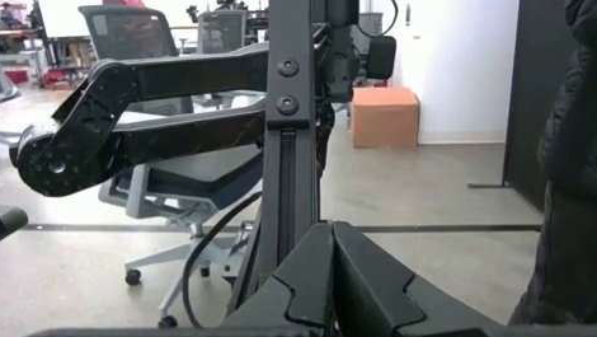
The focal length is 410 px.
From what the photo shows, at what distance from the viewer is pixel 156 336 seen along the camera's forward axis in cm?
3.4

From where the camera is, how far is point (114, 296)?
1491mm

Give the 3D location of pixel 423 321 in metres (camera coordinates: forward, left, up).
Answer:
(0.058, -0.018, -0.022)

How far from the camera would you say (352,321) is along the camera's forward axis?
83 mm

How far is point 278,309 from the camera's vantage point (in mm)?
63

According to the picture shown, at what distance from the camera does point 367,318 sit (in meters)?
0.072

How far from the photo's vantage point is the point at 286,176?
18.9cm

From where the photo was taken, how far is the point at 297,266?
77mm

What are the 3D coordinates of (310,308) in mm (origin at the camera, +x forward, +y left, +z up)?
(62, -2, -21)

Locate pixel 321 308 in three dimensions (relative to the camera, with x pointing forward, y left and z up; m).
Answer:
(0.063, -0.004, -0.022)

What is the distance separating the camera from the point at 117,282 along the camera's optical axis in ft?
5.133

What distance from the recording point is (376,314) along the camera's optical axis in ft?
0.218
